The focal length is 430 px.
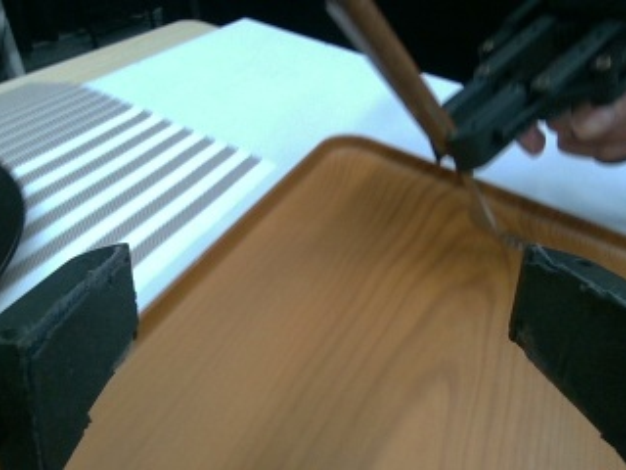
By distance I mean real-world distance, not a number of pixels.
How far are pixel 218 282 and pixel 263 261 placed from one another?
0.031 meters

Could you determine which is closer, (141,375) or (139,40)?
(141,375)

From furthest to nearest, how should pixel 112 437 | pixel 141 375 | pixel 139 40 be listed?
pixel 139 40 → pixel 141 375 → pixel 112 437

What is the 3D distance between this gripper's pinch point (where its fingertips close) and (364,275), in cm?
15.2

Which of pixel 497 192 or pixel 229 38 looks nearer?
pixel 497 192

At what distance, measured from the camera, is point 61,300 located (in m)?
0.066

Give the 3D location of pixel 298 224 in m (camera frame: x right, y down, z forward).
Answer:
(-0.010, -0.007, 0.286)

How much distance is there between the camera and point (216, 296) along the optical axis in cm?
23.4

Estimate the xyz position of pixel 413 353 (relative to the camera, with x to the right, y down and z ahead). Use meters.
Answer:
(0.053, 0.063, 0.228)

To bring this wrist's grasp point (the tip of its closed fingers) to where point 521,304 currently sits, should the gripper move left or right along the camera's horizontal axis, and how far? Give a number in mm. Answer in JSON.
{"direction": "right", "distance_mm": 42}

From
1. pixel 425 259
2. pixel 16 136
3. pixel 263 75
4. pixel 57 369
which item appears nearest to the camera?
pixel 57 369

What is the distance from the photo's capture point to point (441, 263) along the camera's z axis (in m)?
0.280

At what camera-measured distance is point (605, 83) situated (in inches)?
7.35

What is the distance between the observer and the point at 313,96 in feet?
1.410

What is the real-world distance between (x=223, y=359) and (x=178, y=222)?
10.8 cm

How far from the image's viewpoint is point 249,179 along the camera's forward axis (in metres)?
0.321

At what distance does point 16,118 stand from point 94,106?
62 millimetres

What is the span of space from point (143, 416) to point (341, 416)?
8.9 centimetres

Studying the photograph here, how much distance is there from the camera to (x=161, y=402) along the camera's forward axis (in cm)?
18.9

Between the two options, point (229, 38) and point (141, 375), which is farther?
point (229, 38)

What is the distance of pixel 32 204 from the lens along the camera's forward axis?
267 mm

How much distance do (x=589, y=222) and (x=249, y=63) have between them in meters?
0.357

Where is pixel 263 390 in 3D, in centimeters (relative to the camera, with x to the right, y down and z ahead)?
(-2.4, 7.4, 20.0)

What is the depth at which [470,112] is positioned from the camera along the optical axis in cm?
21.5

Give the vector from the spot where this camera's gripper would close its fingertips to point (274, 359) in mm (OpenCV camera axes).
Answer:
(-22, 55, 99)

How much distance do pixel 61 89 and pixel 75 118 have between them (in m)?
0.060

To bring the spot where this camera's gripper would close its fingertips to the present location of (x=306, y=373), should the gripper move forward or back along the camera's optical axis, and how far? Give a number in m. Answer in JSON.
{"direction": "forward", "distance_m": 0.096}
